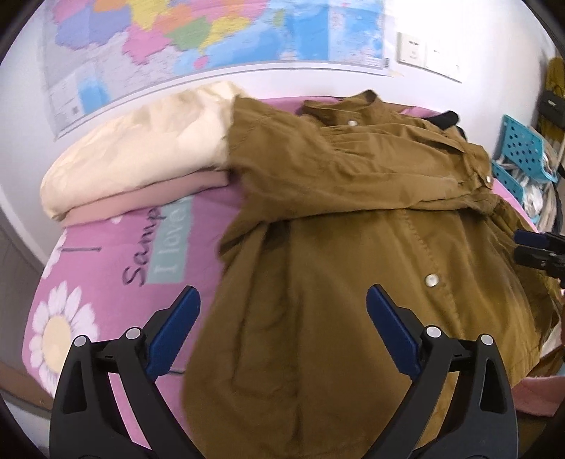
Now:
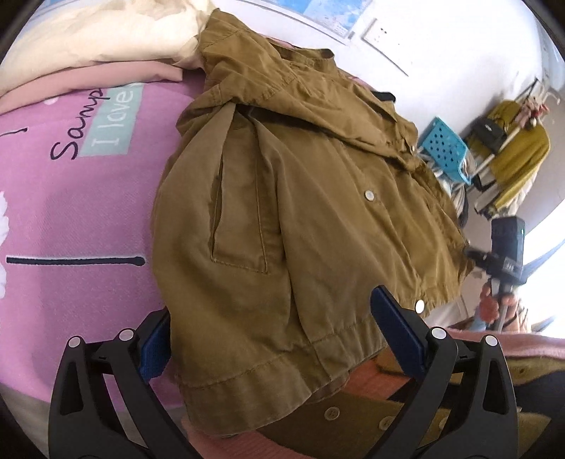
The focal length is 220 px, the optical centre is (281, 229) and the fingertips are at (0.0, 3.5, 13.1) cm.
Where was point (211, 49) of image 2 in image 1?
[237, 155]
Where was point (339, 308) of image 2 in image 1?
[345, 430]
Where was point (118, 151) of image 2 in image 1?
[176, 279]
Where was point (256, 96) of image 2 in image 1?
[281, 213]
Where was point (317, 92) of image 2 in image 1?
[364, 161]
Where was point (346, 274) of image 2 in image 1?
[360, 404]
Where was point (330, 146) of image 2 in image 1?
[385, 230]
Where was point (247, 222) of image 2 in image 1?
[267, 360]
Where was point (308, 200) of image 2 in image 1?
[333, 327]
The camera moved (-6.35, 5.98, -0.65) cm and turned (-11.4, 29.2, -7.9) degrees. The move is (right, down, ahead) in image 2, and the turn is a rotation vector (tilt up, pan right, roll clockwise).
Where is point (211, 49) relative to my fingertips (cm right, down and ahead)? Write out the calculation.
Match in image 1: (237, 155)
Lens distortion: too large to triangulate
Estimated depth ~ 17.6 cm
Right of the camera ~ -8.0 cm
Down from the camera ~ -20.3 cm
Offset = (right, down, depth) - fingertips = (-8.0, -20.3, 17.6) - (0.0, 3.5, 13.1) = (-8.0, -23.8, 4.5) cm
Between the fingers? no
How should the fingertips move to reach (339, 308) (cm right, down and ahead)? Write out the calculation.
Match in image 1: (345, 430)
Lens distortion: large, but it mostly cancels out here
Without the rotation = (345, 430) rotated by (11.4, -29.2, 7.9) degrees = (207, 362)
Parallax in x = 207 - 339 = -132 px
Pixels from centre = 207 - 281 = -74 px
Depth = (focal length * move right - pixels from centre * move ahead) / parallax = (220 * (-6.35) - (-74) * (-0.65)) / (-132) = (-1397 - 48.1) / (-132) = -1445.1 / (-132) = 10.9 cm
Right of the camera ~ 3.1 cm
Down from the camera ~ 4.2 cm
Offset = (right, down, depth) - fingertips = (3.1, 4.2, 10.9) - (0.0, 3.5, 13.1) = (3.1, 0.7, -2.2) cm
Between the fingers? maybe
